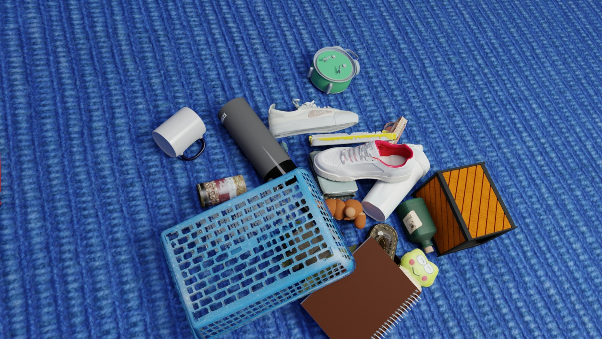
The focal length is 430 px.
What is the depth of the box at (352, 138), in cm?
107.8
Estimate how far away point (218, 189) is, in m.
0.963
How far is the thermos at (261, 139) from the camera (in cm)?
104.9
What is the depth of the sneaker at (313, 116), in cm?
111.4
